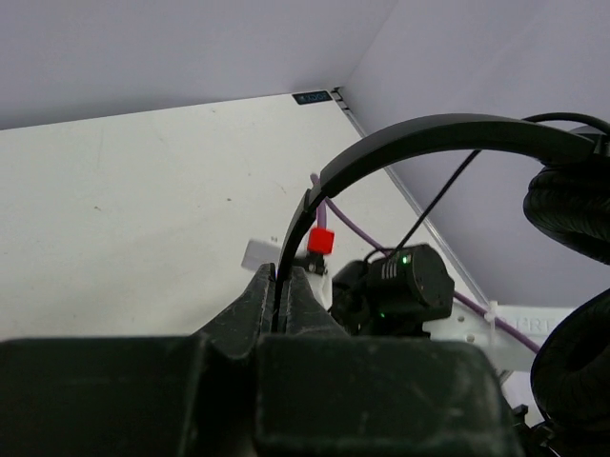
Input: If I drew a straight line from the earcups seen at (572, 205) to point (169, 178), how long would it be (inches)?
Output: Straight line: 23.5 in.
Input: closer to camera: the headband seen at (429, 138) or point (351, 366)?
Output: Point (351, 366), it seems.
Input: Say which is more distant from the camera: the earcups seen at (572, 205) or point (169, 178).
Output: Farther: point (169, 178)
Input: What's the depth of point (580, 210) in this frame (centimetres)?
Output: I'd estimate 11.7 cm.
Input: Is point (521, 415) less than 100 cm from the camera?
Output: Yes.
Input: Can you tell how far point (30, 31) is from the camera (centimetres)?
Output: 46.8 cm.
